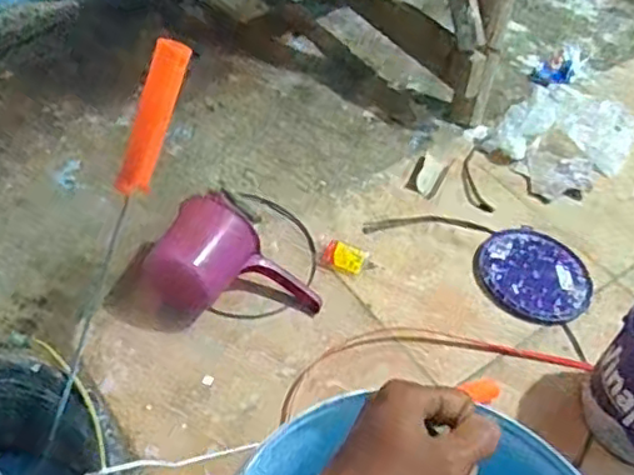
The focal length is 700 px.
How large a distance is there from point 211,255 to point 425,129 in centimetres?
55.9

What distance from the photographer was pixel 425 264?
3.724ft

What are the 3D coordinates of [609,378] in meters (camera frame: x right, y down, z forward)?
(0.382, 0.184, 0.929)

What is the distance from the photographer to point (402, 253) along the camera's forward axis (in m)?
1.147

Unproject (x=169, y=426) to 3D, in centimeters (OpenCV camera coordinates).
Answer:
(-19.1, 24.6, 89.5)

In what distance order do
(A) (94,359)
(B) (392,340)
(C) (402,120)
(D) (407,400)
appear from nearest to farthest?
(D) (407,400)
(A) (94,359)
(B) (392,340)
(C) (402,120)

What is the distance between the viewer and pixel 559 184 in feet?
4.317

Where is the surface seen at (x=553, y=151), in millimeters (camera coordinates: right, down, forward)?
(451, -164, 1352)

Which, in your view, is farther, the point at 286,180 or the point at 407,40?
the point at 407,40

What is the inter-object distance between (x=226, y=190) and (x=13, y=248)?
350 mm

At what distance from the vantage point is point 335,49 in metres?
1.517

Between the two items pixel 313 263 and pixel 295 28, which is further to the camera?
pixel 295 28

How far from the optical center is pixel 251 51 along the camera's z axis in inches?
59.53

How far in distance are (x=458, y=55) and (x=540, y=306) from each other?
48.4 centimetres

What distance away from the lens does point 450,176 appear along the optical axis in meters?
1.274

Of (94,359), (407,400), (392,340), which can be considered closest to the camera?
(407,400)

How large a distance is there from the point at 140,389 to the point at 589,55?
126.0 centimetres

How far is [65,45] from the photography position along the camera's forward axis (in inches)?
57.72

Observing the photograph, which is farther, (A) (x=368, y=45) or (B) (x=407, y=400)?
(A) (x=368, y=45)

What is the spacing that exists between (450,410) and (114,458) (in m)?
0.399

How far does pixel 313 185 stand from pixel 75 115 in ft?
1.488

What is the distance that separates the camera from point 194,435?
89.2 cm

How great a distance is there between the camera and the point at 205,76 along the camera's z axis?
1.367m
